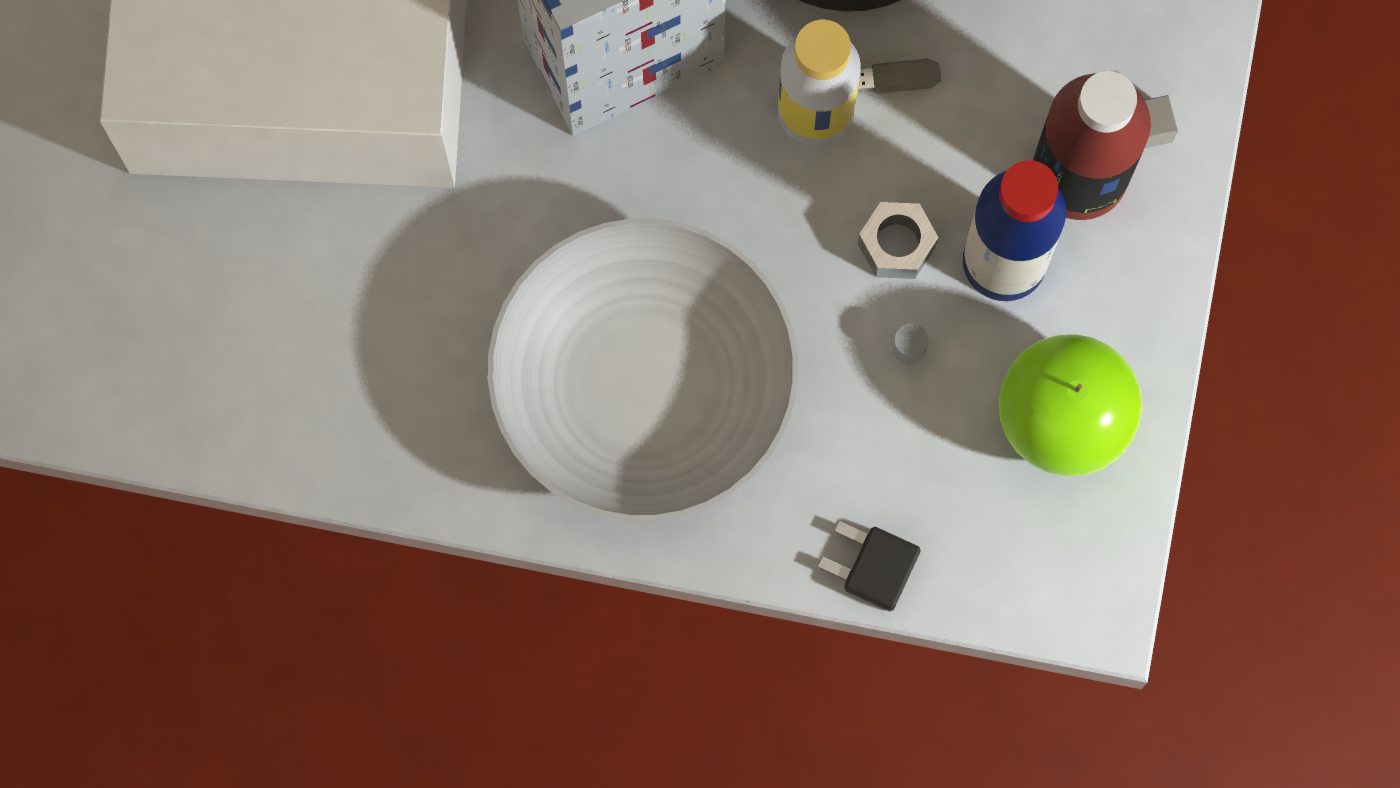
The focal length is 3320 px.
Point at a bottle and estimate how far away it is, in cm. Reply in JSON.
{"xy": [1014, 231], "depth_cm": 176.0}
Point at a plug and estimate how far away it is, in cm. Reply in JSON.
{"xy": [875, 565], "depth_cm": 182.4}
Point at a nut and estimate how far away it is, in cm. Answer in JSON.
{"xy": [904, 218], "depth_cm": 186.8}
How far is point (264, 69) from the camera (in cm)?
179.8
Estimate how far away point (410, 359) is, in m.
1.86
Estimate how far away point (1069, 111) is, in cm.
178.0
